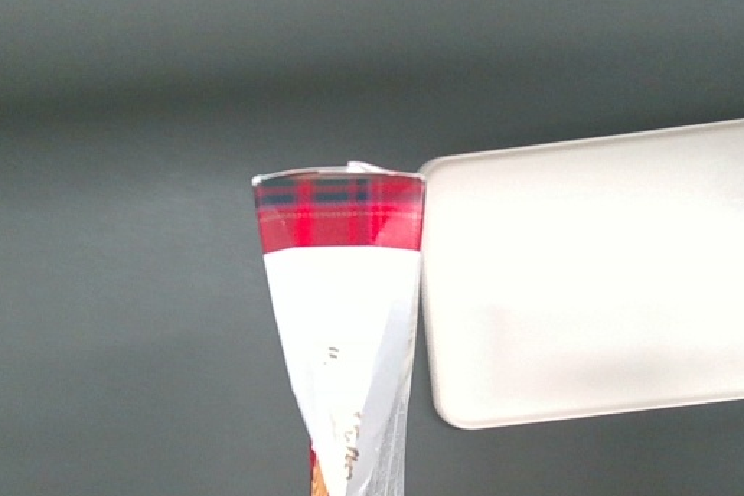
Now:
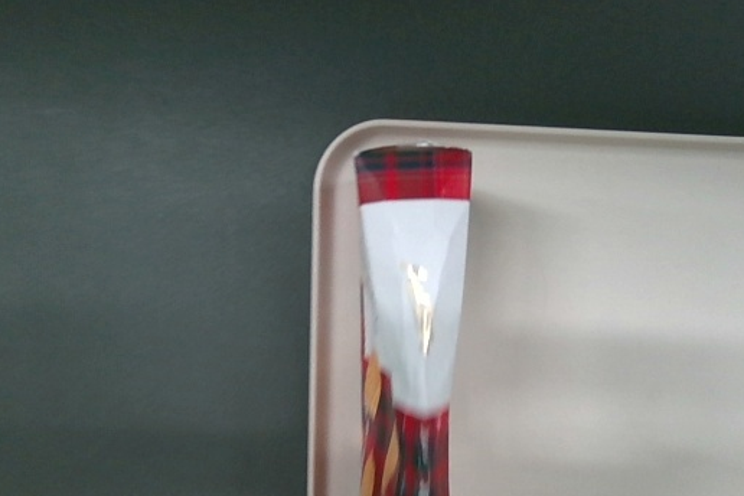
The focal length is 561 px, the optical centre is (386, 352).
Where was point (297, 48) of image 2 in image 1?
[393, 127]
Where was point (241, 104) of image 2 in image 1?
[367, 161]
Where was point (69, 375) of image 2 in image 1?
hidden
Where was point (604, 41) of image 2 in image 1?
[553, 95]
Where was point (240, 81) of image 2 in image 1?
[365, 149]
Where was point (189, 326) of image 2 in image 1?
hidden
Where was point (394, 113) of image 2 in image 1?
[448, 151]
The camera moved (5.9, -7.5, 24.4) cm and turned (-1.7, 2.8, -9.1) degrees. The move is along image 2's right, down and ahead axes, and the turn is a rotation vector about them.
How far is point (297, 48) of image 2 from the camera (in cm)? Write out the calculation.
In image 1: (393, 127)
Lens distortion: small
Corrected for the turn = (393, 127) rotated by (1.7, -2.8, 9.1) degrees = (403, 110)
Disparity in x = 403 - 297 = 106 px
Pixels from centre = 403 - 386 = 17 px
Depth = (focal length * move right - pixels from centre * move ahead) / disparity = (561 * 5.9 - 17 * 24.4) / 106 = (3309.9 - 414.8) / 106 = 2895.1 / 106 = 27.3 cm
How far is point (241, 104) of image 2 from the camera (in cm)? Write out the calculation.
In image 1: (367, 161)
Lens distortion: small
Corrected for the turn = (367, 161) rotated by (1.7, -2.8, 9.1) degrees = (371, 139)
Disparity in x = 371 - 241 = 130 px
Pixels from centre = 371 - 386 = -15 px
Depth = (focal length * move right - pixels from centre * move ahead) / disparity = (561 * 5.9 - (-15) * 24.4) / 130 = (3309.9 - (-366)) / 130 = 3675.9 / 130 = 28.3 cm
